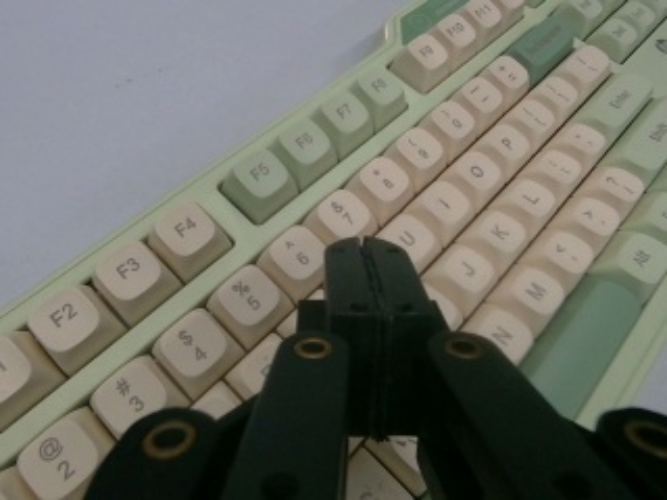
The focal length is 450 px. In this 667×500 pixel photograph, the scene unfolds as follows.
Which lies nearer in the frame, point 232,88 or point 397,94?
point 397,94

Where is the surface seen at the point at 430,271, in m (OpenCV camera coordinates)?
(0.029, 0.007, 0.138)

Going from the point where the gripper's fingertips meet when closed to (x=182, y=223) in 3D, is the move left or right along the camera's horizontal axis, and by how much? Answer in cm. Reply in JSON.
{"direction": "left", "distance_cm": 4.7}

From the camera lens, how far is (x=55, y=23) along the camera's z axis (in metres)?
0.221

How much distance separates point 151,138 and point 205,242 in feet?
0.291

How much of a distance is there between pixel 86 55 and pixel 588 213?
8.95 inches

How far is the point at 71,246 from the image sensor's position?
162mm

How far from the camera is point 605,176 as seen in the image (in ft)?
0.530

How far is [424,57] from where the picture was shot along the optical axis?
0.172 meters

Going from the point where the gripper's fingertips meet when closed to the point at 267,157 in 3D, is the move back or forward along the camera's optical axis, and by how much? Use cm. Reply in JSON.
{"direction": "forward", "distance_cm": 2.6}

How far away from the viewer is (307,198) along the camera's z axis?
0.145 meters

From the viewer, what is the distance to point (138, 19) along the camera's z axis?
22.8cm

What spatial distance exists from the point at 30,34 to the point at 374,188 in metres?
0.199

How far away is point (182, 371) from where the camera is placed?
110 millimetres

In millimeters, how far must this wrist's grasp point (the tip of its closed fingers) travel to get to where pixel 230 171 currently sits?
54

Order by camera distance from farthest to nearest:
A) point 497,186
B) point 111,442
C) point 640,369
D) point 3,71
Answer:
point 3,71, point 497,186, point 640,369, point 111,442

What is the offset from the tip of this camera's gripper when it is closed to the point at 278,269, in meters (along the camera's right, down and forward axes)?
(-0.020, -0.002, 0.012)

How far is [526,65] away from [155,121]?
15.6 cm

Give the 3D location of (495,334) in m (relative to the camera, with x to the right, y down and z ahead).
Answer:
(0.045, 0.024, 0.128)

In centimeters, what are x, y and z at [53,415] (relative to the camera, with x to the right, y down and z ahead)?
(-6.9, 4.1, 10.7)

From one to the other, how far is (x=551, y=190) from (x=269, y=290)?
0.102 meters

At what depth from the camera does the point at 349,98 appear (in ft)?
0.509

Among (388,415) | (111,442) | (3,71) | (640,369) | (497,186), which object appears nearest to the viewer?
(388,415)

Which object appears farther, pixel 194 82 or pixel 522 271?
pixel 194 82

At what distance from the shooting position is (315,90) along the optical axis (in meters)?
0.212

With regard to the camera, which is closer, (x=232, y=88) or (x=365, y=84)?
(x=365, y=84)

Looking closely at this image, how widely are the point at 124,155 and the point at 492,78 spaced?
0.494 feet
